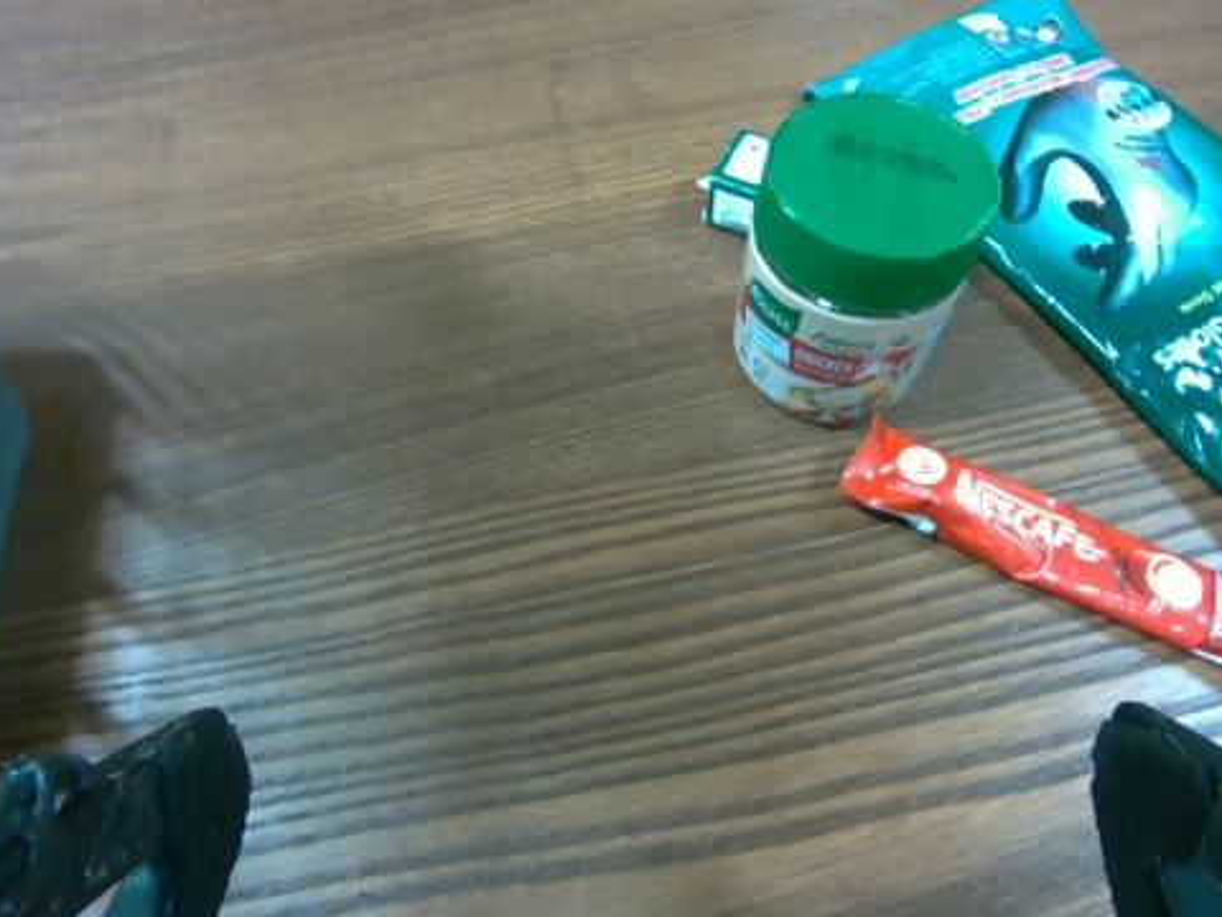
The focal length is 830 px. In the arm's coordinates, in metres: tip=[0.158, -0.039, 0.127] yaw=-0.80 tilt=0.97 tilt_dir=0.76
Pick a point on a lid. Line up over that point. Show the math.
Lid: at (879, 194)
Spot straight below the gripper: (659, 848)
Offset right in the picture: about 0.055 m
Offset up in the picture: about 0.156 m
Picture right, in the arm's axes = (cos(yaw), sin(yaw)) = (cos(-0.80), sin(-0.80)) = (0.697, -0.717)
Picture up, in the arm's axes = (-sin(yaw), cos(yaw)) = (0.717, 0.697)
Move = offset right * picture right + offset up * picture up = 0.055 * (0.697, -0.717) + 0.156 * (0.717, 0.697) = (0.150, 0.069) m
Target = tip + move = (0.158, -0.039) + (0.150, 0.069) = (0.308, 0.030) m
Distance to move = sqrt(0.150^2 + 0.069^2) = 0.165 m
Lined up to begin with (within 0.02 m)? 0.165 >= 0.02, so no
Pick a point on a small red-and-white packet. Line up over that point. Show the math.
Small red-and-white packet: at (1024, 533)
Spot straight below the gripper: (659, 848)
Offset right in the picture: about 0.110 m
Offset up in the picture: about 0.089 m
Picture right, in the arm's axes = (cos(yaw), sin(yaw)) = (cos(-0.80), sin(-0.80)) = (0.697, -0.717)
Picture up, in the arm's axes = (-sin(yaw), cos(yaw)) = (0.717, 0.697)
Move = offset right * picture right + offset up * picture up = 0.110 * (0.697, -0.717) + 0.089 * (0.717, 0.697) = (0.140, -0.017) m
Target = tip + move = (0.158, -0.039) + (0.140, -0.017) = (0.298, -0.056) m
Distance to move = sqrt(0.140^2 + (-0.017)^2) = 0.141 m
Lined up to begin with (within 0.02 m)? 0.141 >= 0.02, so no
